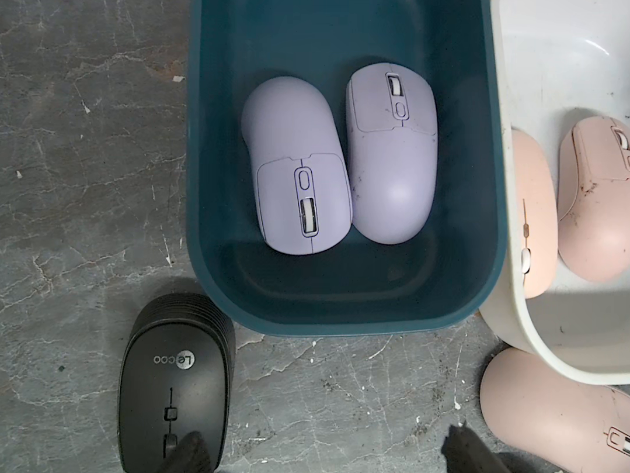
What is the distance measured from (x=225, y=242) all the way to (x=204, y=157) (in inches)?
2.26

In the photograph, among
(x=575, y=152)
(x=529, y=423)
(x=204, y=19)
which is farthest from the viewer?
(x=575, y=152)

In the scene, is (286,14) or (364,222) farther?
(286,14)

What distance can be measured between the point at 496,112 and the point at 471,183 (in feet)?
0.127

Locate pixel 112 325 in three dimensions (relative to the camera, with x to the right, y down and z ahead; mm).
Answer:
(-121, 50, 240)

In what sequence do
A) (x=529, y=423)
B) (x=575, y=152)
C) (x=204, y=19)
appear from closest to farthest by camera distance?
1. (x=204, y=19)
2. (x=529, y=423)
3. (x=575, y=152)

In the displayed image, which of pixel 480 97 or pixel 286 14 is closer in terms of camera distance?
pixel 480 97

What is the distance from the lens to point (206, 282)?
0.186 meters

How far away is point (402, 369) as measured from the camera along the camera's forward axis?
0.256 meters

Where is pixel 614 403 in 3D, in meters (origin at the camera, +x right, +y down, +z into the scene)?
(0.188, 0.098, 0.239)

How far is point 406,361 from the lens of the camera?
25.7 centimetres

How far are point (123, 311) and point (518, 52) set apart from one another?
32.5 cm

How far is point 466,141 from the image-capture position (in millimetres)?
233

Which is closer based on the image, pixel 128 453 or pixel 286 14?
pixel 128 453

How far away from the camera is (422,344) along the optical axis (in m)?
0.260

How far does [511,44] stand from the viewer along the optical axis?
291mm

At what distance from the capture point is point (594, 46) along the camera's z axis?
11.63 inches

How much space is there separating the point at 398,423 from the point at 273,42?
0.829ft

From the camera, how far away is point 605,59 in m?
0.298

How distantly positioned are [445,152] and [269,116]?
11.6 centimetres

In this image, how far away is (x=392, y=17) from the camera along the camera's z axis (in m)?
0.285

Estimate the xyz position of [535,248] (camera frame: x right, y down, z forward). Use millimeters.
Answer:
(143, 7, 249)

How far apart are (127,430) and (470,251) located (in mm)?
210
